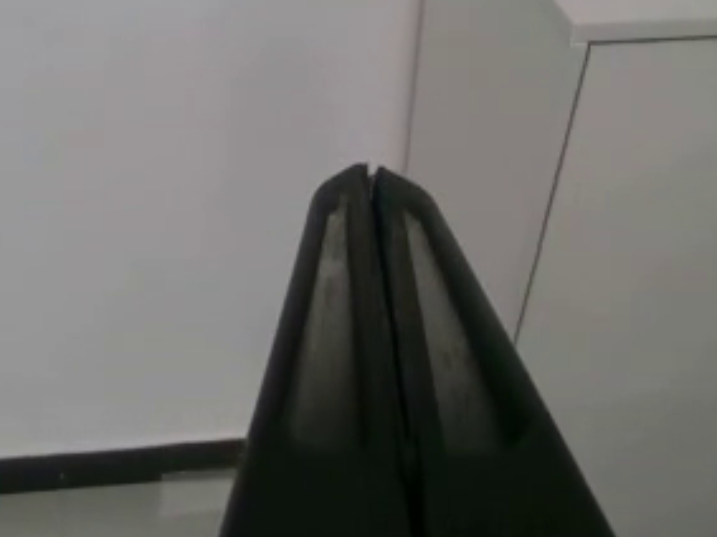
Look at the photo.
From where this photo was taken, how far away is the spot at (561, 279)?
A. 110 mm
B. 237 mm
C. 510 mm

C

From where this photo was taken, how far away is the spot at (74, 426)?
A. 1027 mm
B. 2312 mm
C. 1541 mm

A

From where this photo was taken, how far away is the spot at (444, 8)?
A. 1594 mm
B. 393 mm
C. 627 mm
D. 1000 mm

C

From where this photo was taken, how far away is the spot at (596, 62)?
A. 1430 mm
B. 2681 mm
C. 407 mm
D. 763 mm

C

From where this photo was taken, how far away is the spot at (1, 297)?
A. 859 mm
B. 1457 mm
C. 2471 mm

A

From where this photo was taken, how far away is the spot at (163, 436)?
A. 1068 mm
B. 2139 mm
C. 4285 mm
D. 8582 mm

A

